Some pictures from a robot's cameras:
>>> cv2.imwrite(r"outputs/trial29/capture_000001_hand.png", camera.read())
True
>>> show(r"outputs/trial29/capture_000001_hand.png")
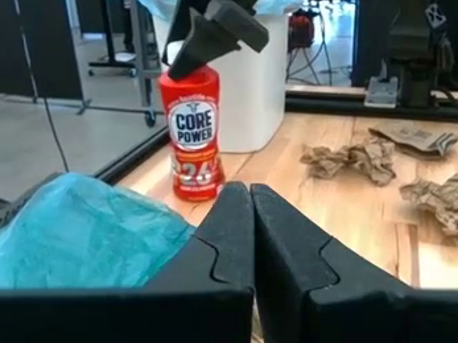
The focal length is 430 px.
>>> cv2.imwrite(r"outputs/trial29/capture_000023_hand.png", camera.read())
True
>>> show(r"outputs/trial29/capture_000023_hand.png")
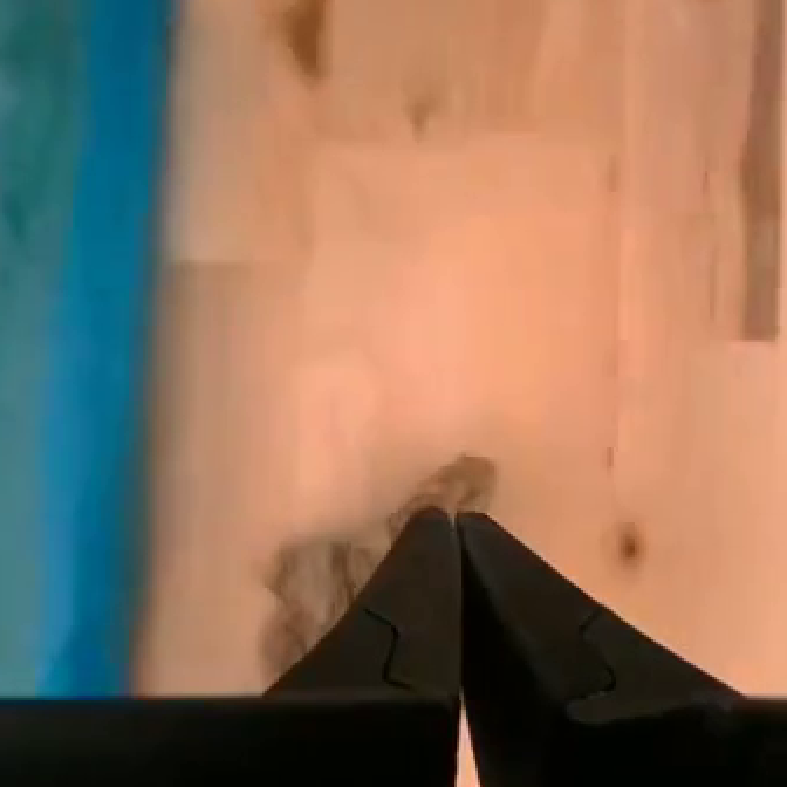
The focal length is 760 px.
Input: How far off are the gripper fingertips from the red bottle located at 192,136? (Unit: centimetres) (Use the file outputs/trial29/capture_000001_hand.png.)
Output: 36.0 centimeters
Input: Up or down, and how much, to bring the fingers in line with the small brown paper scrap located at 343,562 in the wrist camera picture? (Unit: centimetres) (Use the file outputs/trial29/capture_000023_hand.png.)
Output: 5.3 centimeters down
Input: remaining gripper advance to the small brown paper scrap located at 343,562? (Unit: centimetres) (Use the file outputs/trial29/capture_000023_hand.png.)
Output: 8.6 centimeters
